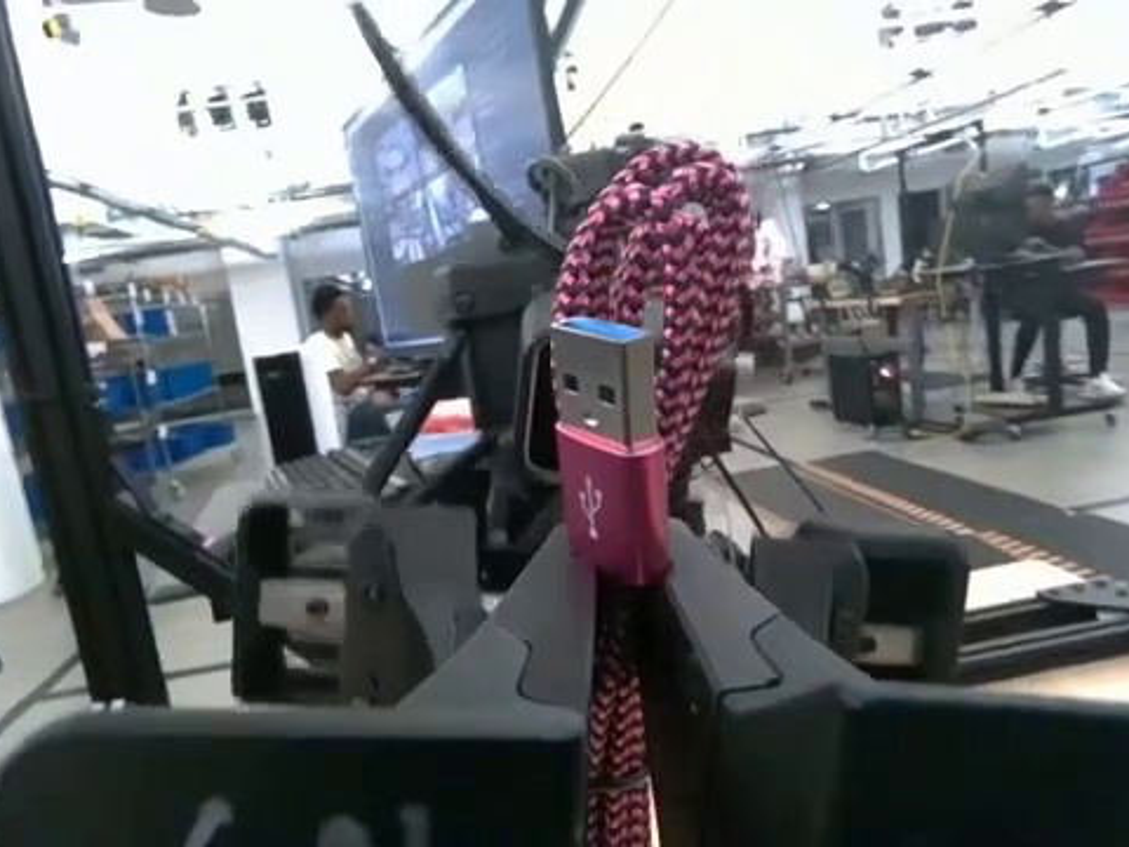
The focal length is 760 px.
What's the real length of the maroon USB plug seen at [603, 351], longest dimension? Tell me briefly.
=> around 3.1cm
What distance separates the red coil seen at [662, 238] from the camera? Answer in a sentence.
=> The depth is 9.8cm.
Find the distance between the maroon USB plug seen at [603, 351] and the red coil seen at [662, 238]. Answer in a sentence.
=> It's about 2.0cm.
